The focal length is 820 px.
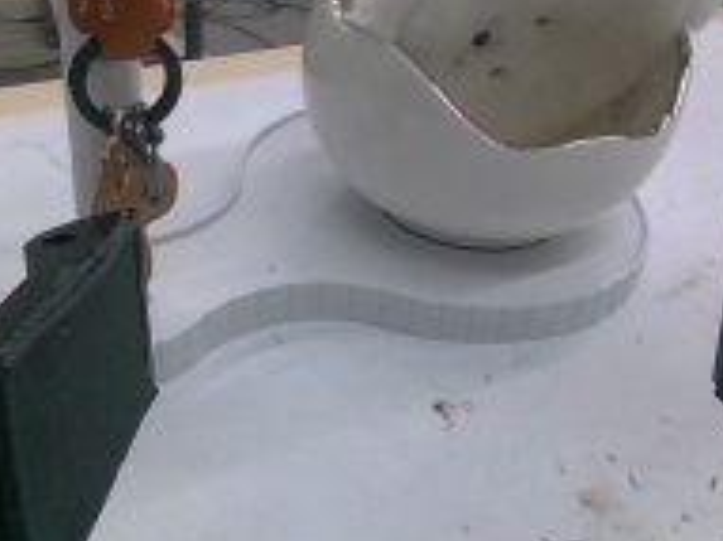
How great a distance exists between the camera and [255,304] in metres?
0.27

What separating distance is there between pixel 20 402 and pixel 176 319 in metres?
0.19

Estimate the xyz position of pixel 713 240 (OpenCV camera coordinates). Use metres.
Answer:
(0.155, -0.013, 0.359)

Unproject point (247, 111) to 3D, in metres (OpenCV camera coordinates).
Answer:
(-0.057, -0.080, 0.410)

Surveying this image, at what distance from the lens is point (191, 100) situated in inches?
16.26

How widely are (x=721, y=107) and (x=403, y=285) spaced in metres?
0.32

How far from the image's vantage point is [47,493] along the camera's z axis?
7.5 cm

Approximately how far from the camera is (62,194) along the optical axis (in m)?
0.33

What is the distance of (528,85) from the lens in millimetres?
308

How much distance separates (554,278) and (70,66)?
178 mm

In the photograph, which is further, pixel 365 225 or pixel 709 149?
pixel 709 149

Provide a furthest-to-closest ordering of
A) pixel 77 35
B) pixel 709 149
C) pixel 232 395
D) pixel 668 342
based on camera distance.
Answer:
pixel 709 149 > pixel 668 342 > pixel 232 395 > pixel 77 35

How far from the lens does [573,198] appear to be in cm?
26.6

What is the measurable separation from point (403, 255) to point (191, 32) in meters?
1.05

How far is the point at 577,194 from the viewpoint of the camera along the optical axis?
0.27 metres

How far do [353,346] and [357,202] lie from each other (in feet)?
0.24

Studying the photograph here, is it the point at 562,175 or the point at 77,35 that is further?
the point at 562,175

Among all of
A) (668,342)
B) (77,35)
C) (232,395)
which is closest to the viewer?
(77,35)

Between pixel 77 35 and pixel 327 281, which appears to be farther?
pixel 327 281

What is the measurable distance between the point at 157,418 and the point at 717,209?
27.9cm

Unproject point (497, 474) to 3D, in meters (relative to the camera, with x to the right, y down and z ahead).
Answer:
(0.039, 0.058, 0.234)

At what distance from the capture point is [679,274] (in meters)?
0.33

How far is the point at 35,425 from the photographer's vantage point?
2.87 inches
